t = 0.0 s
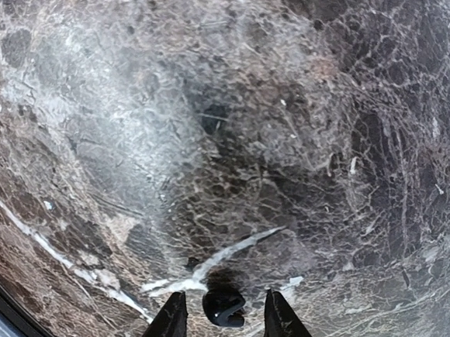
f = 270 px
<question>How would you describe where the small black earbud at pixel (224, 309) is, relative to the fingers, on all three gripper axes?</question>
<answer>left 0.0 centimetres, down 0.6 centimetres and forward 0.2 centimetres</answer>
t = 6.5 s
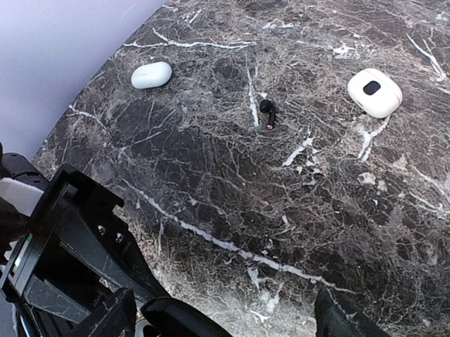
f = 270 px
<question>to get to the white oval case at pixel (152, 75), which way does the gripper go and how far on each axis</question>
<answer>left 10.2 centimetres, up 5.7 centimetres and forward 30.5 centimetres</answer>
